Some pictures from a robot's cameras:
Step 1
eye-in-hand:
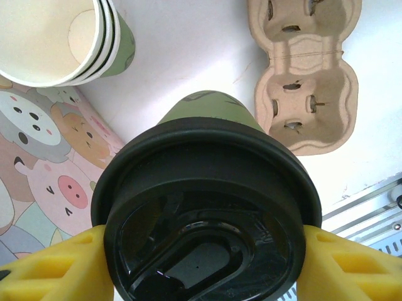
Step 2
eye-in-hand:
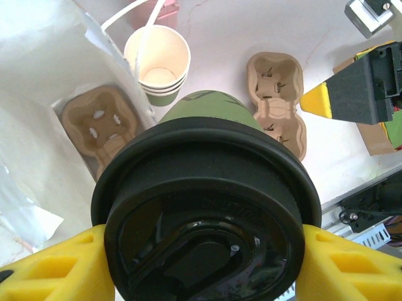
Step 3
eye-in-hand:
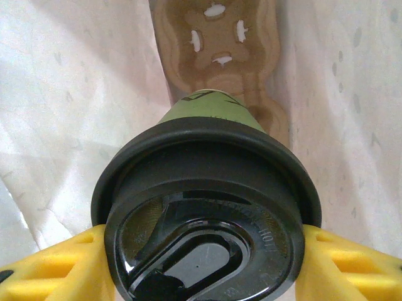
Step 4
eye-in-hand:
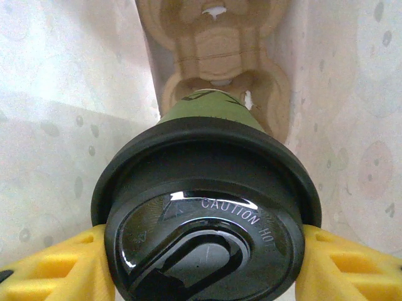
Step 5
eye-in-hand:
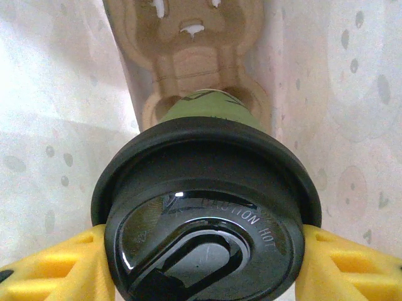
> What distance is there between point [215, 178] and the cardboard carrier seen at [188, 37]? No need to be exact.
about 0.16 m
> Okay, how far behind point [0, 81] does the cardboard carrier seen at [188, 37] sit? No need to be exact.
about 0.10 m
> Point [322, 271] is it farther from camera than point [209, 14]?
no
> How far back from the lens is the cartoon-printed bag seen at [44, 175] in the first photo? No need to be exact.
about 0.16 m
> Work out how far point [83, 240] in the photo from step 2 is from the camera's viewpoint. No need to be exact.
about 0.08 m
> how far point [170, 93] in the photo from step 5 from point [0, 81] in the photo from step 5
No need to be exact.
about 0.12 m
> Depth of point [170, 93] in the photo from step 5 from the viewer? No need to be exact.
about 0.20 m
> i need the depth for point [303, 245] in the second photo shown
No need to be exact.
about 0.08 m
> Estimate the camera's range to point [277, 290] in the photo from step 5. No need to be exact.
about 0.09 m
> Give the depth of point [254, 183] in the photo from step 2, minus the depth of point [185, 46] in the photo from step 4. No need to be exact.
-0.12 m
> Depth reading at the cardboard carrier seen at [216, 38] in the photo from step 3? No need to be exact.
about 0.24 m
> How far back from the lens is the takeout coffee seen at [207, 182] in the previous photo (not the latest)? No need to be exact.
about 0.07 m
